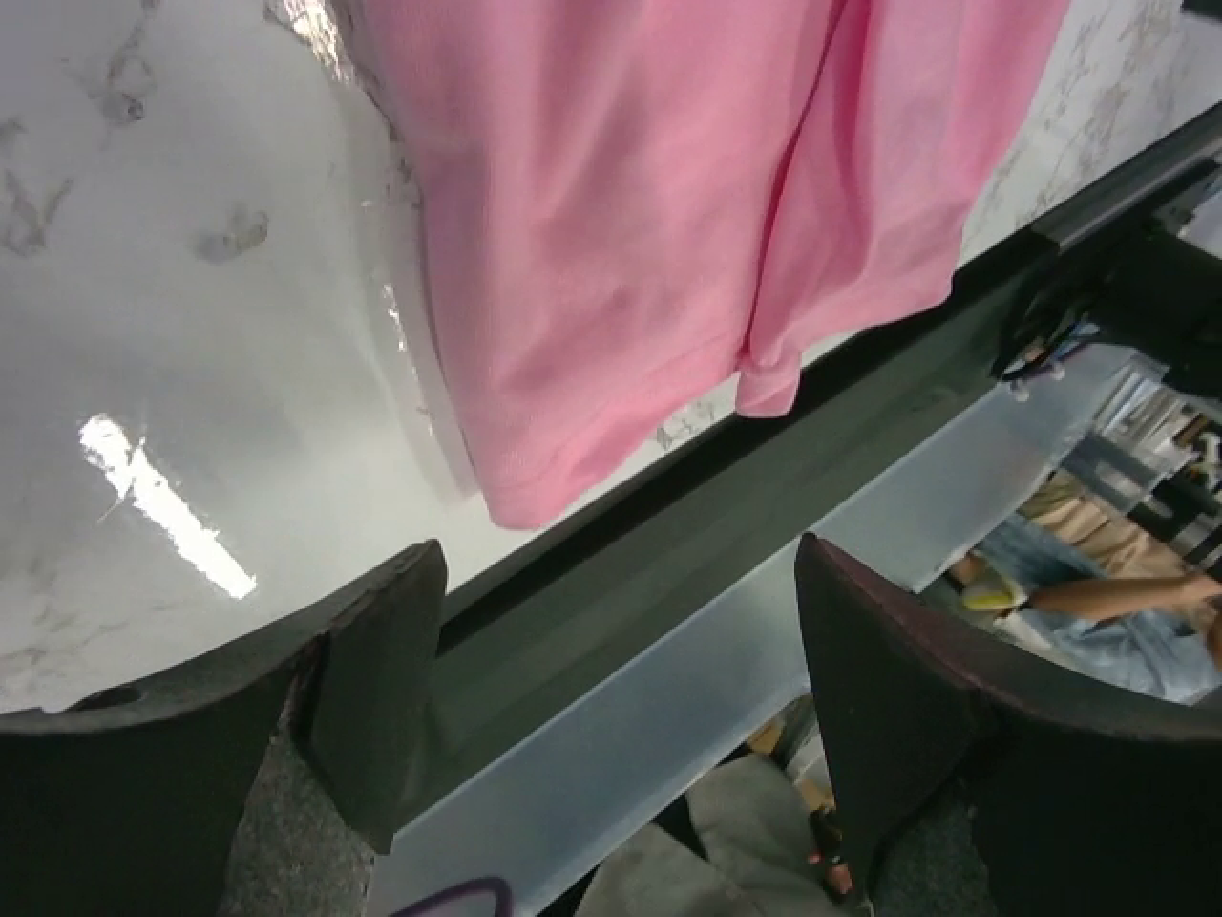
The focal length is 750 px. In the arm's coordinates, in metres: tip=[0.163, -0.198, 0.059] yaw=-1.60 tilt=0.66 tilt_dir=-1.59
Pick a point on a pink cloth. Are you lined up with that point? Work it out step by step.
Pink cloth: at (680, 191)
Where the gripper would land if lowered straight down: (510, 441)
Error right in the picture ≈ 0.055 m
Error up in the picture ≈ 0.037 m
Picture right, in the arm's axes = (cos(yaw), sin(yaw)) = (cos(-1.60), sin(-1.60)) = (-0.029, -1.000)
Picture up, in the arm's axes = (-sin(yaw), cos(yaw)) = (1.000, -0.029)
Move = error right * picture right + error up * picture up = 0.055 * (-0.029, -1.000) + 0.037 * (1.000, -0.029) = (0.035, -0.056) m
Goal = tip + move = (0.163, -0.198) + (0.035, -0.056) = (0.198, -0.254) m
Length of the move = sqrt(0.035^2 + (-0.056)^2) = 0.066 m
Lined up (within 0.02 m)? 0.066 >= 0.02, so no
